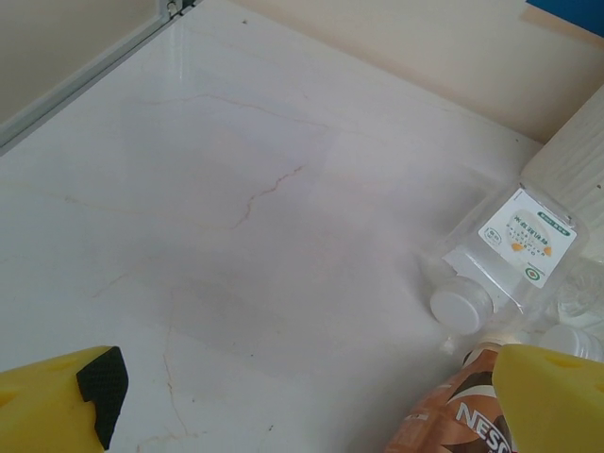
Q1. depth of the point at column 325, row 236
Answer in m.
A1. 0.306

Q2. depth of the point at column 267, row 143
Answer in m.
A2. 0.350

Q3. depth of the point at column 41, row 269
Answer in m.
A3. 0.234

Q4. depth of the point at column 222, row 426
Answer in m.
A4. 0.211

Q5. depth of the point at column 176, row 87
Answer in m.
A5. 0.361

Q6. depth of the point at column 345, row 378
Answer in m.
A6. 0.245

